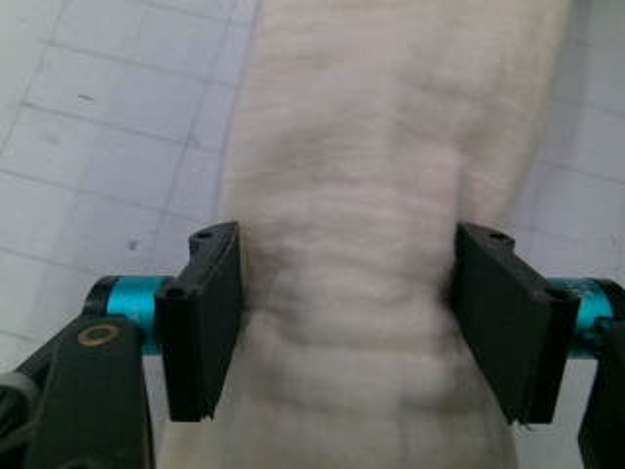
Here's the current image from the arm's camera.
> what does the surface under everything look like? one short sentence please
it's a pale, whitish surface marked with a grid of thin dark lines.
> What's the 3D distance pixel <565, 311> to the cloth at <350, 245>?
approx. 3.8 cm
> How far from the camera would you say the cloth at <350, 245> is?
approx. 8.5 cm
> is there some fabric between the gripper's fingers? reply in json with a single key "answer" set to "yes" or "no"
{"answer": "yes"}
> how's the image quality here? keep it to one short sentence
it's a bit soft and grainy, but the main things are still easy to make out.
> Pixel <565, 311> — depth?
approx. 6.2 cm
